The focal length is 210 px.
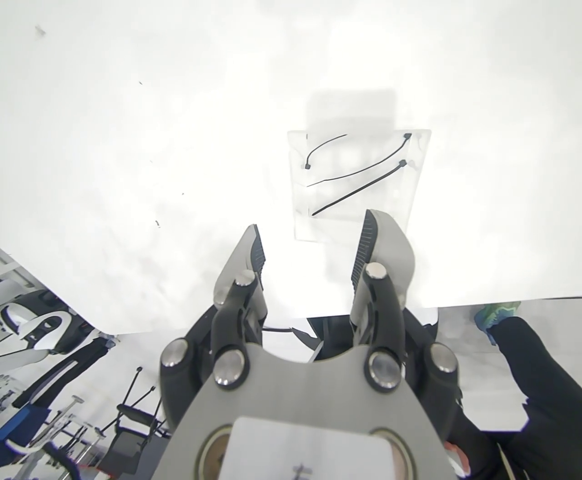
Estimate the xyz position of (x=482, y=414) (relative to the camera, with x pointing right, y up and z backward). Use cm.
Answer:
(120.6, -131.6, -140.0)

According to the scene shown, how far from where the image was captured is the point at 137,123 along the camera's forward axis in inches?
8.44

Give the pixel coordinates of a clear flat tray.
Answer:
[388,197]

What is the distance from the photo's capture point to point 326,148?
180mm

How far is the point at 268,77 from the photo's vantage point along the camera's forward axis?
0.540ft

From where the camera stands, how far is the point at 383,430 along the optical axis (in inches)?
1.89

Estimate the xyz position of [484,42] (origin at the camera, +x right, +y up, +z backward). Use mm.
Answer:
(110, 114, -127)

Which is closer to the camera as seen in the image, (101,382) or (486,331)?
(486,331)

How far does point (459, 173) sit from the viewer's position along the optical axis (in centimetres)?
16.5

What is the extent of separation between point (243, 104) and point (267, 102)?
0.077 feet

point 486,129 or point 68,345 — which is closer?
point 486,129

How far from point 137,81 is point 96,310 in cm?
53.5

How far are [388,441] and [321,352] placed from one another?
76.2 centimetres

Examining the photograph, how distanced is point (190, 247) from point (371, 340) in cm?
29.4

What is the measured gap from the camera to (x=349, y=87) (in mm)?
155

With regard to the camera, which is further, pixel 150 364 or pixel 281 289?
pixel 150 364

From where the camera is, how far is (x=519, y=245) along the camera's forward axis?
18.0cm

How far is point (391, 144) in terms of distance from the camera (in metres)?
0.166
